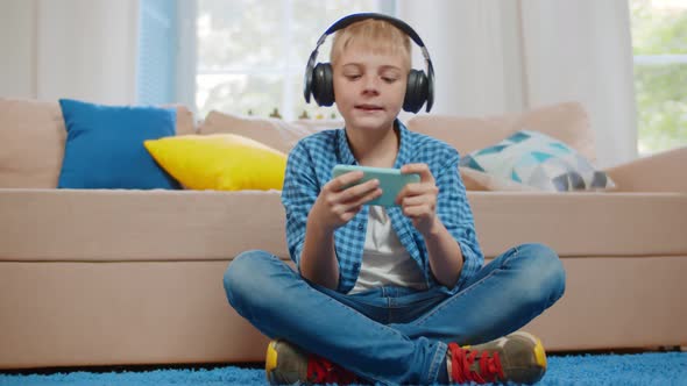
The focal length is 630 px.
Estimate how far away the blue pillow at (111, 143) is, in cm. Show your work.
Opposite edges: (57, 186), (180, 186)
Real span ~ 36.8 cm
Span in the image = 180 - 57 = 123 px
Distance = focal length * real span / span in the image = 630 * 36.8 / 123 = 188.5 cm
